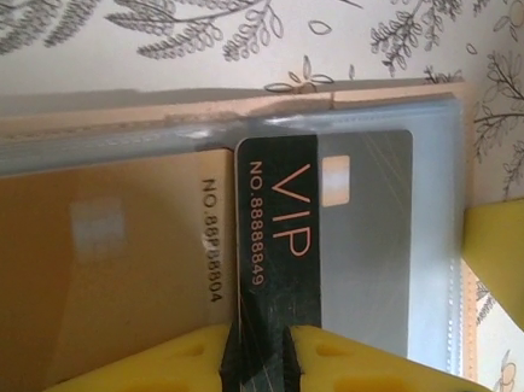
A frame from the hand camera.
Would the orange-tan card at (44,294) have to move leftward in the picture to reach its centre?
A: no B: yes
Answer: A
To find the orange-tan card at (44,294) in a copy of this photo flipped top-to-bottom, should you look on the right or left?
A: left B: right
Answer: A
